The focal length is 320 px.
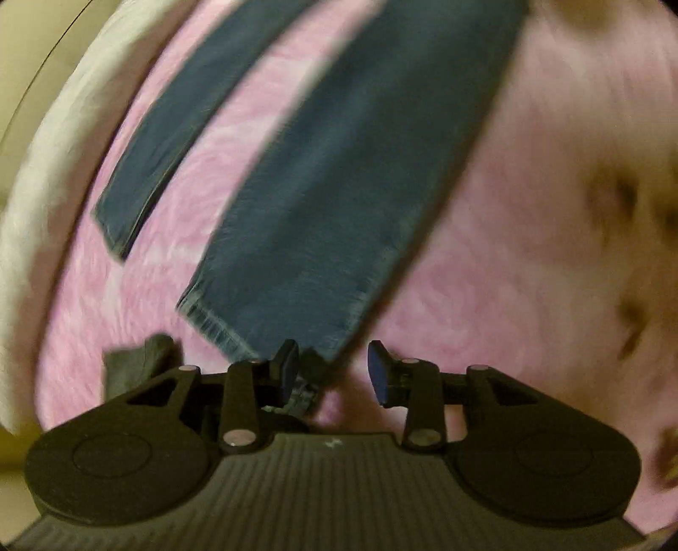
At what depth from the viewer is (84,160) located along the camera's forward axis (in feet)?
1.266

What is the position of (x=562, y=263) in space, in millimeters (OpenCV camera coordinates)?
(127, -8, 147)

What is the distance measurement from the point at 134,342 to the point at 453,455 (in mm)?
356

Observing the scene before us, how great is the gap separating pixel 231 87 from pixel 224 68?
5.6 centimetres

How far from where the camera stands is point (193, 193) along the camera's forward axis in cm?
30.1

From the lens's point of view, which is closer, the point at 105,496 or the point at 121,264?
the point at 105,496

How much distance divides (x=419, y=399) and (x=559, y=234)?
0.141 meters

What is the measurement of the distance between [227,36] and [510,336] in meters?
0.507

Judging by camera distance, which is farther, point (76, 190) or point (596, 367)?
point (76, 190)

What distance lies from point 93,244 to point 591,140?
1.989ft

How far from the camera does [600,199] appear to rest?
0.459ft

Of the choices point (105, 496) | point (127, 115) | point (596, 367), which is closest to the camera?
point (105, 496)

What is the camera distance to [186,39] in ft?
1.328

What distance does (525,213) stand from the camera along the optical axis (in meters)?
0.160

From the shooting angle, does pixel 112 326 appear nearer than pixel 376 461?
No

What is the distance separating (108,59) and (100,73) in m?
0.030

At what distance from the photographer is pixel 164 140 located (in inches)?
13.63

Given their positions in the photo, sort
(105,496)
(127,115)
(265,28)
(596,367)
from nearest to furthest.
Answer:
(105,496) < (596,367) < (265,28) < (127,115)

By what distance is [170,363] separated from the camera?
257 mm

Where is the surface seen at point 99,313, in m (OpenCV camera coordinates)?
(-0.331, 0.049, 0.353)

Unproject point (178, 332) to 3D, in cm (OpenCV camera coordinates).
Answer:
(-15.0, 5.1, 27.3)

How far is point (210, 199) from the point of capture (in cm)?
28.6

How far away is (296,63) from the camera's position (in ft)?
0.913
